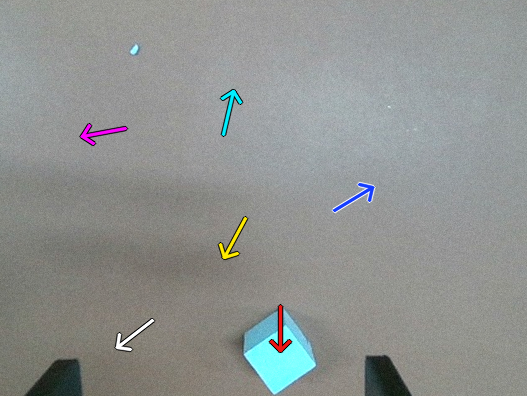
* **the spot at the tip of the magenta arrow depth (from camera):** 56.5 cm
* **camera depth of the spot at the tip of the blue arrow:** 57.3 cm
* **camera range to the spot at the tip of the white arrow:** 59.4 cm
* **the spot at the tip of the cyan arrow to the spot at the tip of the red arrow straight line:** 29.8 cm
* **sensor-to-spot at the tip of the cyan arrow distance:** 56.0 cm
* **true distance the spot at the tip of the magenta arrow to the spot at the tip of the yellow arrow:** 22.3 cm
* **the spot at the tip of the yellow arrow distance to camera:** 58.2 cm
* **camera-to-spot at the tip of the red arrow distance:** 53.2 cm
